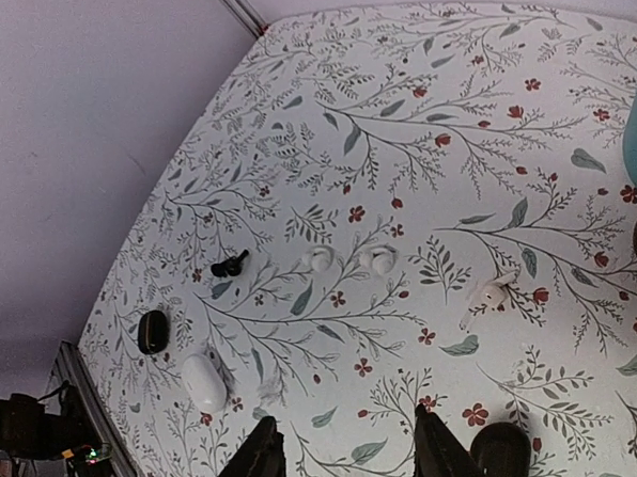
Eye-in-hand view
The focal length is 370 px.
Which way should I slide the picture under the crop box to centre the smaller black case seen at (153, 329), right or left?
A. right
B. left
A. right

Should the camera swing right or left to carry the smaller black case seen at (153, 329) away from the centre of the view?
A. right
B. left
A. right

